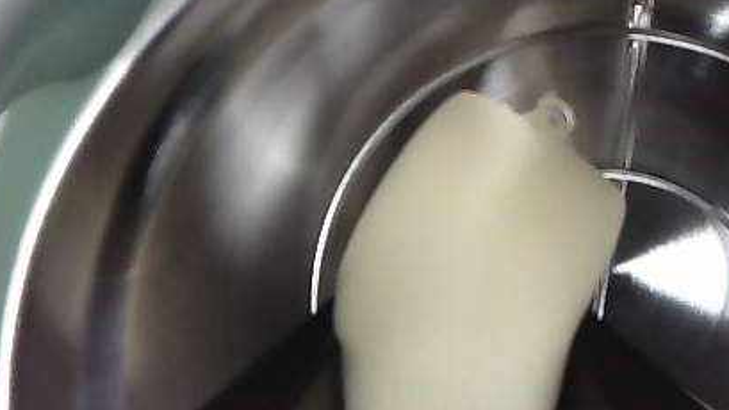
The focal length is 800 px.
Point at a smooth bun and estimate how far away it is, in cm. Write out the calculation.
Location: (469, 316)
Opposite edges: (339, 266), (567, 352)
Size in the image = sqrt((567 - 339)^2 + (352 - 266)^2) = 244 px
Real size ≈ 3.2 cm
Distance = focal length * real size / size in the image = 800 * 3.2 / 244 = 10.5 cm
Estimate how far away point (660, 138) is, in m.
0.15
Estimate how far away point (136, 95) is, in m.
0.10
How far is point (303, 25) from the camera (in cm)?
11.8
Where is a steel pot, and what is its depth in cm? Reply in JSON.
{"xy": [221, 164], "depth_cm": 12.5}
